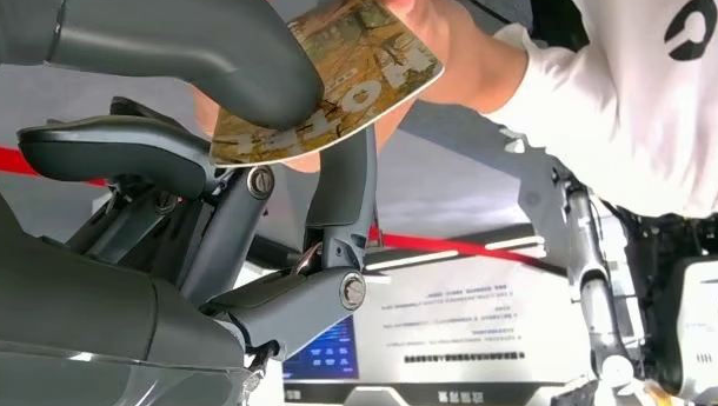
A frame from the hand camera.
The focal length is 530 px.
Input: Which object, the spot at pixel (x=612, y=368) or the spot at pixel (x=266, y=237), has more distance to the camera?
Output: spot at pixel (x=612, y=368)
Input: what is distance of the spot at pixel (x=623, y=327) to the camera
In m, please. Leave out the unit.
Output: 1.76
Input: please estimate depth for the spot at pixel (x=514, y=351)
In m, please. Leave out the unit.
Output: 8.42
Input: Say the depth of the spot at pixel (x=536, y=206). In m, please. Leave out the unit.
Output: 3.55
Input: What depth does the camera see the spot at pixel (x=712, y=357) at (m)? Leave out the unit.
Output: 1.59
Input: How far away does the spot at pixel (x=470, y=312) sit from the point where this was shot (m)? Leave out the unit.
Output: 8.89
